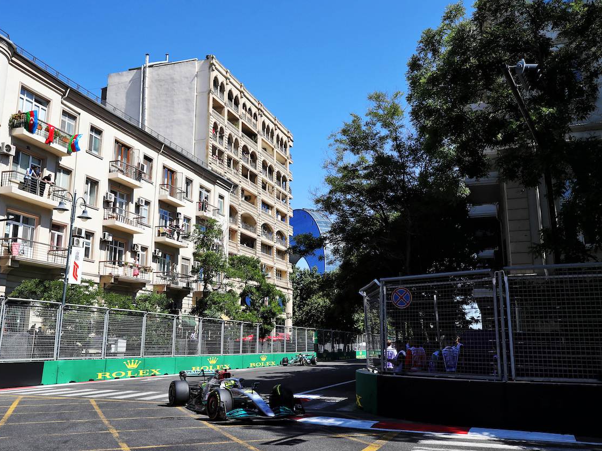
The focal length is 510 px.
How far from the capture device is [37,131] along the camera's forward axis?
26869 mm

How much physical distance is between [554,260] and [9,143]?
25423 mm

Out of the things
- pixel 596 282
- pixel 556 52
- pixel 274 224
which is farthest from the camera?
pixel 274 224

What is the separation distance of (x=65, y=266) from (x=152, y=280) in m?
9.13

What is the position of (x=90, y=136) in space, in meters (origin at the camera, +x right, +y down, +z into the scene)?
(-13.01, -5.53, 31.41)

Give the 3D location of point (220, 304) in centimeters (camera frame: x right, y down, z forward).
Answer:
(-587, 579, 3711)

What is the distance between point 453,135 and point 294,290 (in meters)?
54.6

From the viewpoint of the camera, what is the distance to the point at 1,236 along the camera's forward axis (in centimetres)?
2514

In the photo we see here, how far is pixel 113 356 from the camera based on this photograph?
797 inches

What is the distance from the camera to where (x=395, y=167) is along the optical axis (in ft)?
82.2

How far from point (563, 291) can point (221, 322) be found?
69.7 ft

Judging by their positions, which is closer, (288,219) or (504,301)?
(504,301)

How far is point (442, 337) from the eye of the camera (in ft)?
31.4

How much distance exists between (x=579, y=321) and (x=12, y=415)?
424 inches

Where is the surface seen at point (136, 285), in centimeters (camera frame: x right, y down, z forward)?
(-1088, 396, 3356)

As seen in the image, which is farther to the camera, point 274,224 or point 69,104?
point 274,224

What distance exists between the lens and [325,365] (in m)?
36.3

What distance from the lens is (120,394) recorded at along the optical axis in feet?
47.6

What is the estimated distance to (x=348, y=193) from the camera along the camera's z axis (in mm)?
27914

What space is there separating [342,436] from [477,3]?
42.9 ft

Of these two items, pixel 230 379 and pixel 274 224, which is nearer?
pixel 230 379

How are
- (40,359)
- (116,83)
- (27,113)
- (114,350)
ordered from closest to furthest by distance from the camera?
(40,359) < (114,350) < (27,113) < (116,83)

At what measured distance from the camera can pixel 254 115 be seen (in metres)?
58.7
